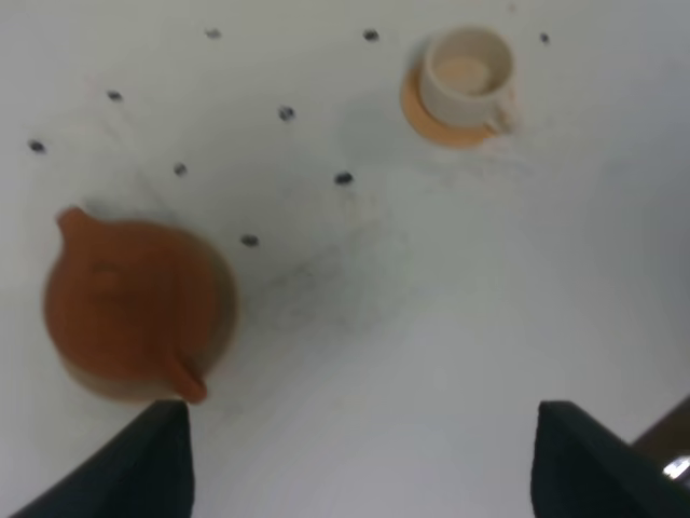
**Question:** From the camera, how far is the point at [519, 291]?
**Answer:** Estimated at 394 millimeters.

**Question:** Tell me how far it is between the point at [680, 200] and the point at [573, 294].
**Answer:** I get 93 millimeters.

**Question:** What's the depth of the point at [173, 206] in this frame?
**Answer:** About 419 millimeters.

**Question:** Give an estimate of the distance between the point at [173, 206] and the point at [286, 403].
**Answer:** It comes to 144 millimeters.

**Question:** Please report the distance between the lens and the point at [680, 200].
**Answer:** It's about 409 millimeters away.

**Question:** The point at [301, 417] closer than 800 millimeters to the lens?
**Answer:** yes

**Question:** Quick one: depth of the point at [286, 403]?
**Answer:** The camera is 378 millimeters from the point at [286, 403].

